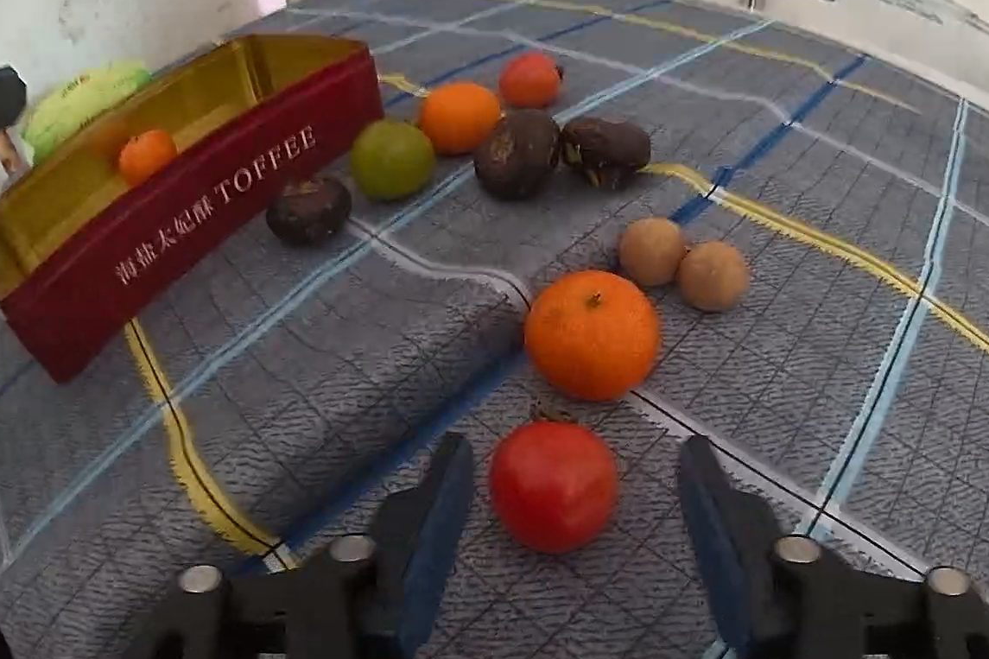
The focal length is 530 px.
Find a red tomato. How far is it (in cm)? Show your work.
Location: (553, 476)
Endpoints: (490, 487), (618, 487)
Apparent size = 618 - 490 = 128 px
Actual size: about 2.9 cm
Distance from the camera = focal length * actual size / apparent size = 530 * 2.9 / 128 = 12.0 cm
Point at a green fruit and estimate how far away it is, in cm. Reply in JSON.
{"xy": [389, 156], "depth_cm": 20.8}
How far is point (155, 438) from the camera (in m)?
0.139
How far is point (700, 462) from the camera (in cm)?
10.0
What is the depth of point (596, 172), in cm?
22.7
